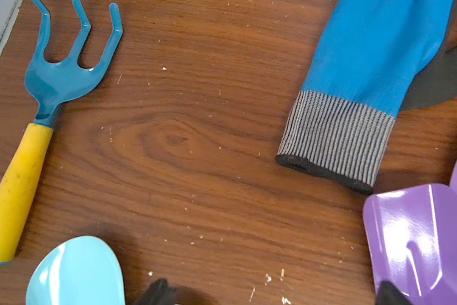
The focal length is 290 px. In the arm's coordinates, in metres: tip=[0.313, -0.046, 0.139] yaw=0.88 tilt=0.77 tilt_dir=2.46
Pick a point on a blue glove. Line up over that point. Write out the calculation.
Blue glove: pixel (382, 32)
Going straight down, the gripper lands at: (271, 245)
Gap right in the image ≈ 0.096 m
Gap up in the image ≈ 0.157 m
Image right, in the arm's axes = (cos(yaw), sin(yaw)) = (cos(0.88), sin(0.88)) = (0.637, 0.771)
Image up, in the arm's axes = (-sin(yaw), cos(yaw)) = (-0.771, 0.637)
Move = gap right · image right + gap up · image up = 0.096 · (0.637, 0.771) + 0.157 · (-0.771, 0.637) = (-0.060, 0.174) m
Goal = tip + move = (0.313, -0.046) + (-0.060, 0.174) = (0.253, 0.128) m
Distance to move = √((-0.060)² + 0.174²) = 0.184 m
Lined up before moving (within 0.02 m)? 0.184 ≥ 0.02, so no
